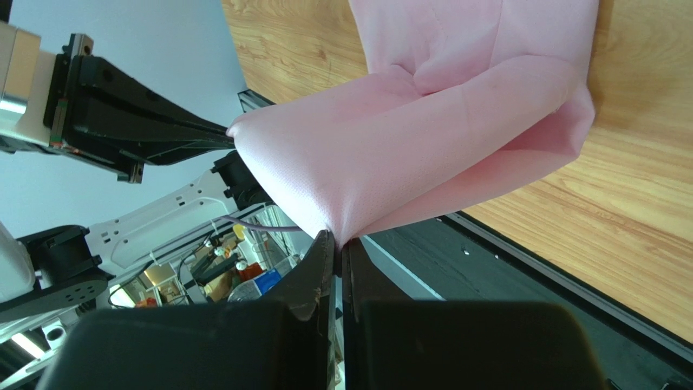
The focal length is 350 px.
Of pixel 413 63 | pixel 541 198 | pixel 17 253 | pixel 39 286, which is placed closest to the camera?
pixel 541 198

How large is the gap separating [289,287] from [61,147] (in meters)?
0.221

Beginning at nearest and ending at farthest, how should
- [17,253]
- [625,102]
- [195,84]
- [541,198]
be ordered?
[625,102] → [541,198] → [17,253] → [195,84]

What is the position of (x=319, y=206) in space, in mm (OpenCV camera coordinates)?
(-9, 5, 138)

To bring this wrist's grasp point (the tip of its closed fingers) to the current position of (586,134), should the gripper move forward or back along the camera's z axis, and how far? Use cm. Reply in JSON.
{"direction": "forward", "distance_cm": 4.9}

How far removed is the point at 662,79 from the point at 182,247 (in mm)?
883

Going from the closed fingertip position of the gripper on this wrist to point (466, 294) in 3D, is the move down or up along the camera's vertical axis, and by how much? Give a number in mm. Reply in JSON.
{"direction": "down", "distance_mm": 95}

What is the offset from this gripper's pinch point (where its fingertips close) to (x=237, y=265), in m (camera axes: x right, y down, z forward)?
(-0.467, 0.303, 1.416)

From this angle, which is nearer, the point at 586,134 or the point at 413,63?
the point at 586,134

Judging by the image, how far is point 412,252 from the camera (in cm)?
44.5

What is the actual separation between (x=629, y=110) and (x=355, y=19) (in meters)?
0.227

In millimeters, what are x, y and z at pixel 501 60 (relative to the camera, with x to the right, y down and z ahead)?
(103, -86, 223)

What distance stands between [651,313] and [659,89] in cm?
14.6

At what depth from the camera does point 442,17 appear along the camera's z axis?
250 millimetres

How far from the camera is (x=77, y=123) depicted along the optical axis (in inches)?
8.54

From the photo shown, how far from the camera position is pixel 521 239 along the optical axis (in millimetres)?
289

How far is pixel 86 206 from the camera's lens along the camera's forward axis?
737 millimetres

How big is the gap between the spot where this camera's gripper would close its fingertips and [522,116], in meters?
0.109

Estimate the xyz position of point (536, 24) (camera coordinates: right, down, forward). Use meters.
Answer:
(0.111, -0.097, 0.198)

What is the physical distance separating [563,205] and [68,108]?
33.5 cm

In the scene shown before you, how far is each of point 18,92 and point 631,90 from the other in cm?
31.4

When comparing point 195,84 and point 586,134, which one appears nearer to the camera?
point 586,134

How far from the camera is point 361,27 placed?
0.317m

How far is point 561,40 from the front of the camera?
0.191 metres

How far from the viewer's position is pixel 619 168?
0.201 metres

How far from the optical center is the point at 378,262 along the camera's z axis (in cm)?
55.3

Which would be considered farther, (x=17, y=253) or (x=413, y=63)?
(x=17, y=253)
